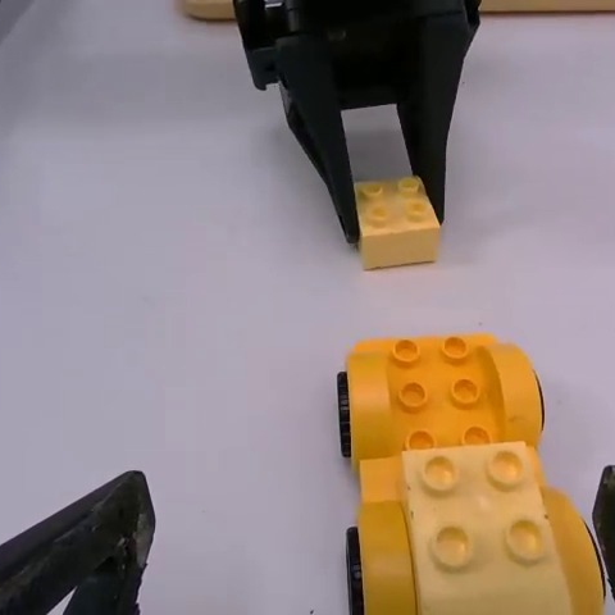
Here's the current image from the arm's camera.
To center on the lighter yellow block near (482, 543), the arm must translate right.
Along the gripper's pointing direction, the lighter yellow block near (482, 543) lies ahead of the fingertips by 0.6 centimeters.
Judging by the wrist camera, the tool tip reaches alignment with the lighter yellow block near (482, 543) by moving down.
